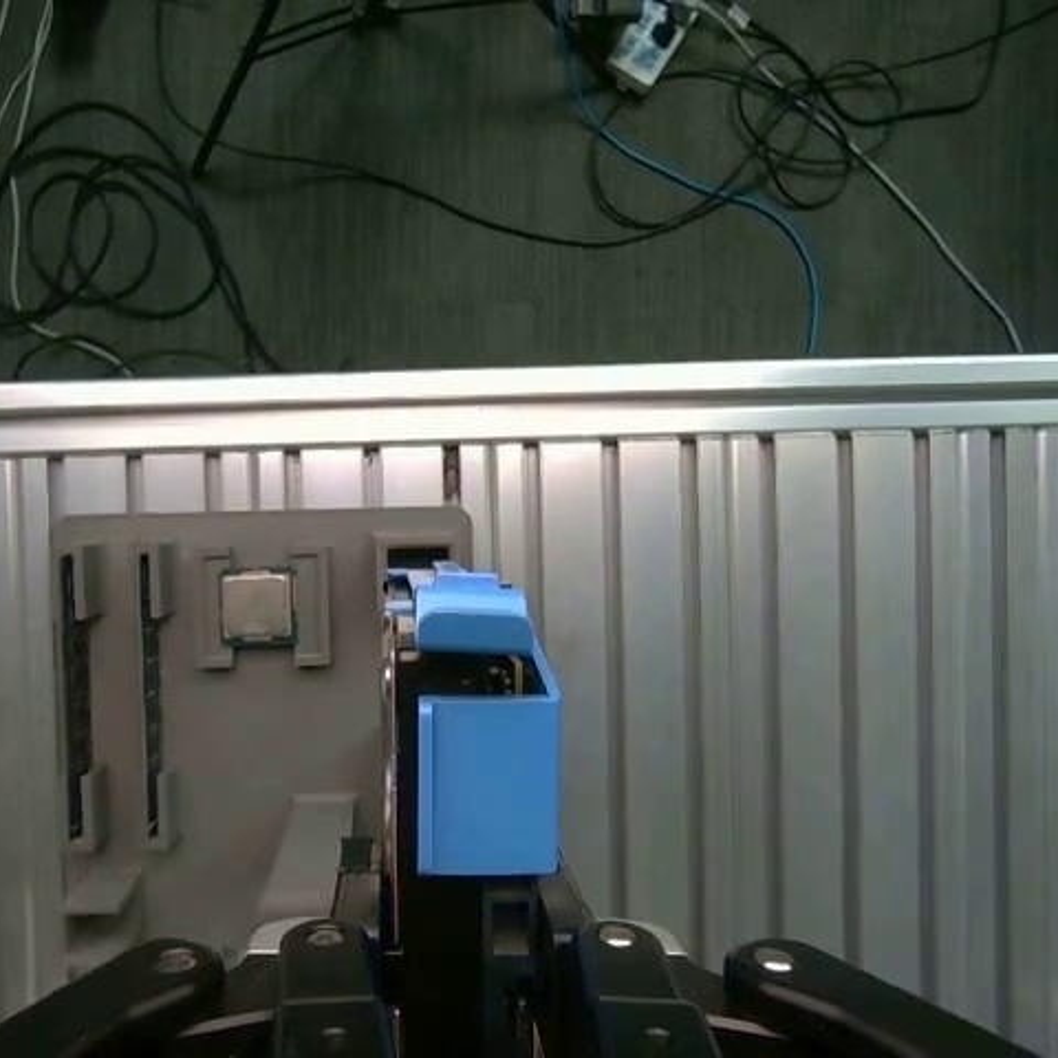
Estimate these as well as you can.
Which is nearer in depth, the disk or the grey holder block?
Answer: the disk
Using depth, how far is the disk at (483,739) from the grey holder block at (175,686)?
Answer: approx. 34.4 centimetres
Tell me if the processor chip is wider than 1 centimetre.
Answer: yep
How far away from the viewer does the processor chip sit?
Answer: approx. 42.0 centimetres
